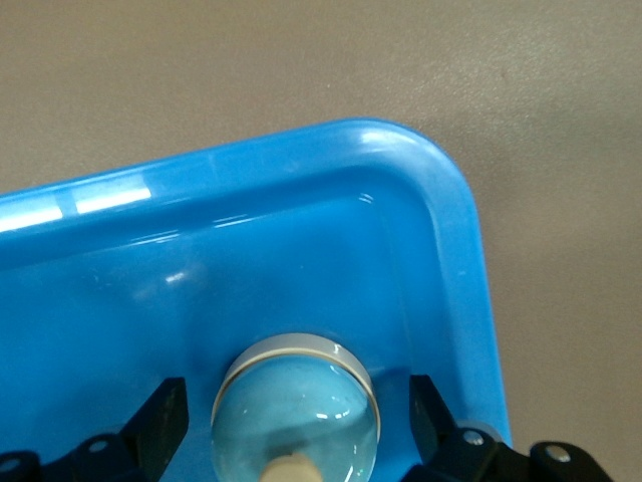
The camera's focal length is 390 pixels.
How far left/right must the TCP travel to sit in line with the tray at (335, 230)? I'd say 15mm to the right.
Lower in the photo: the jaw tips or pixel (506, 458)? Pixel (506, 458) is lower in the photo.
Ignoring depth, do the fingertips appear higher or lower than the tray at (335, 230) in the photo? In the photo, the fingertips appear lower than the tray at (335, 230).
